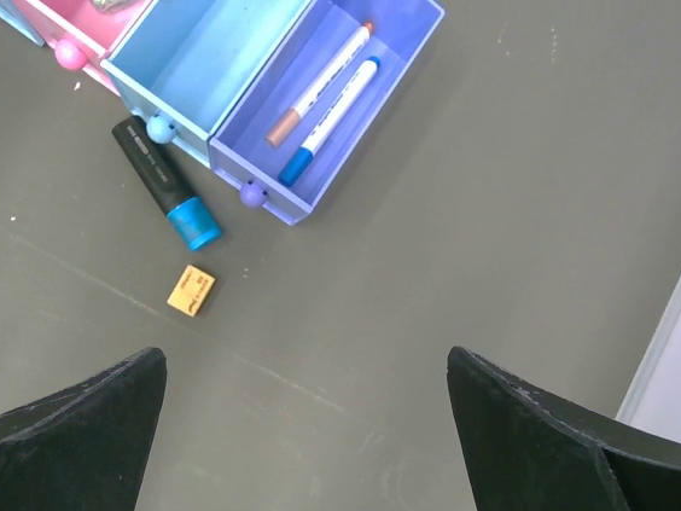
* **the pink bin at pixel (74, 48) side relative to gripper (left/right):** Left.
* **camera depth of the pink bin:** 298 mm.
